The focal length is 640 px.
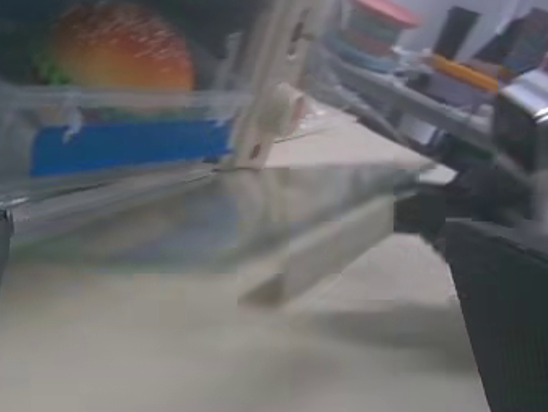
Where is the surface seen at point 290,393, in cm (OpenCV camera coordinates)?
(0.7, 8.5, 29.5)

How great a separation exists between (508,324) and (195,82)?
1.207 feet

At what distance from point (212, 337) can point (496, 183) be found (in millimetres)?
179

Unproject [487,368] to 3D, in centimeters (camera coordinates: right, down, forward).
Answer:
(2.8, 2.2, 9.1)

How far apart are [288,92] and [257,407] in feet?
0.827

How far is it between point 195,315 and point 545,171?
0.191m

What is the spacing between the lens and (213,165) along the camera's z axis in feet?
1.492

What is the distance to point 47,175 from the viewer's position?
0.293 meters

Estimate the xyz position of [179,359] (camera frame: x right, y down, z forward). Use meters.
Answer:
(-0.042, 0.068, 0.285)

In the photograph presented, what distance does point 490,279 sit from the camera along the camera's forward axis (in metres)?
0.092

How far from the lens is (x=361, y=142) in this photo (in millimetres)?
716

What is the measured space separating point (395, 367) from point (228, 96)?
0.622ft

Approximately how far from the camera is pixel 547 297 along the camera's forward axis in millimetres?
79

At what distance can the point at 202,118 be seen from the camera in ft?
1.267

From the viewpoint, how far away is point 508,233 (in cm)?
9.1

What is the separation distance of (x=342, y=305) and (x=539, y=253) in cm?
29.7

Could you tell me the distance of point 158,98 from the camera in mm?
347

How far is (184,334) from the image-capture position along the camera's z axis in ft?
0.988
